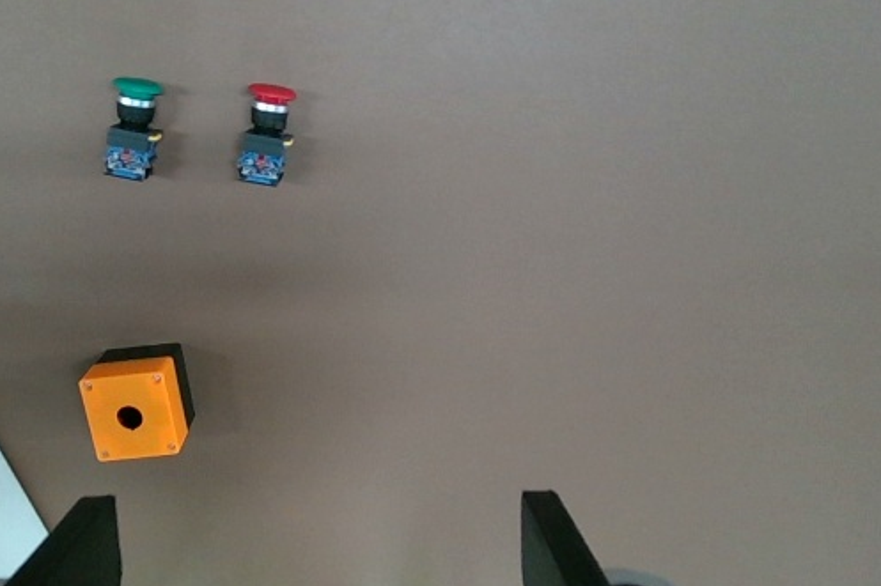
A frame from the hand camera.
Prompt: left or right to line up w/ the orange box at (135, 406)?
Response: left

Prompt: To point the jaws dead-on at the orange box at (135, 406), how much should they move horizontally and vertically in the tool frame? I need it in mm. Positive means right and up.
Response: -177, -112

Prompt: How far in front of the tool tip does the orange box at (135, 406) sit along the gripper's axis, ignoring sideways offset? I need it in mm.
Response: 398

